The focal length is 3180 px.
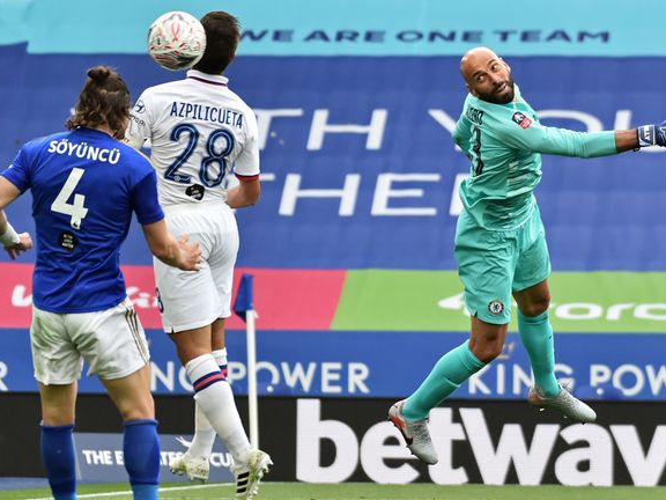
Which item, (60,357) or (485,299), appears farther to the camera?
(485,299)

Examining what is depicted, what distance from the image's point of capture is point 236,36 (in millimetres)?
13936

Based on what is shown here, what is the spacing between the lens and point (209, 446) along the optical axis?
14693mm

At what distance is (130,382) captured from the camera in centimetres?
1226

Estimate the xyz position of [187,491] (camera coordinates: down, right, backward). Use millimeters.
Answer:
(1342, -808, -17669)

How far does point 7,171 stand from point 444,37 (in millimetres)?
9063

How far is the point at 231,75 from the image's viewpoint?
20810 millimetres

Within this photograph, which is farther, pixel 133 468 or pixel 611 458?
pixel 611 458

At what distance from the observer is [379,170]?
20.7m

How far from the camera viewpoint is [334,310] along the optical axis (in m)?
20.1

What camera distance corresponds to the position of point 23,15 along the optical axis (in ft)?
69.7

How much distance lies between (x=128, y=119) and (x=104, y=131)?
0.38 meters

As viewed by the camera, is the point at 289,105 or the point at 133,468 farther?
the point at 289,105

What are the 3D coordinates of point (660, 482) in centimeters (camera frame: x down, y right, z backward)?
(137, 194, -1879)

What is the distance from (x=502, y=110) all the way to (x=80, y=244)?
2.69m

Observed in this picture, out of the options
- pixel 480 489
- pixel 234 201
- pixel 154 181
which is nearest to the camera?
pixel 154 181

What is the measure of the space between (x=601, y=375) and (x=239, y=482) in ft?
20.4

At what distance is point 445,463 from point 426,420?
368 cm

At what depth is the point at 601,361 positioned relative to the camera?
19.6 metres

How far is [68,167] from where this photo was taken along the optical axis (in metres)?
11.9

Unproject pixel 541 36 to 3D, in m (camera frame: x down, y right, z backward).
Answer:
(-1.40, 1.37, -20.80)

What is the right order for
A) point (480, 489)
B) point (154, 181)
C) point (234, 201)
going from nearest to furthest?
1. point (154, 181)
2. point (234, 201)
3. point (480, 489)

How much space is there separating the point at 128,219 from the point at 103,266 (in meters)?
0.22
